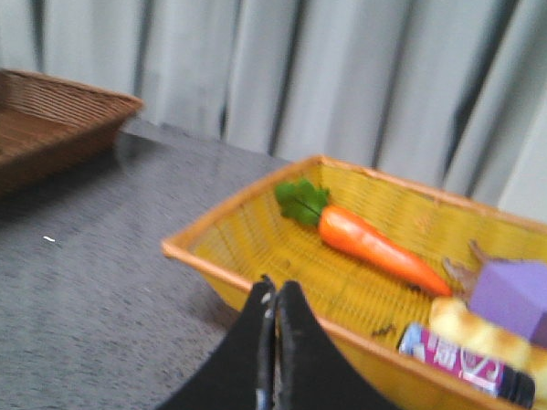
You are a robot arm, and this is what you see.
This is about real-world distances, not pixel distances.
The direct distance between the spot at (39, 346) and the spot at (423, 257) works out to 0.365 meters.
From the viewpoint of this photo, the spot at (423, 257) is 0.483 meters away.
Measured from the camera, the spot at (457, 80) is 0.598 meters away.
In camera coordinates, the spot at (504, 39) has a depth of 0.577 meters.
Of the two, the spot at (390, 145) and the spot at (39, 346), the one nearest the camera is the spot at (39, 346).
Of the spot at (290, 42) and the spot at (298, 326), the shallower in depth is the spot at (298, 326).
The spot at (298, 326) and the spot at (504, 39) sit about 0.618 meters from each other.
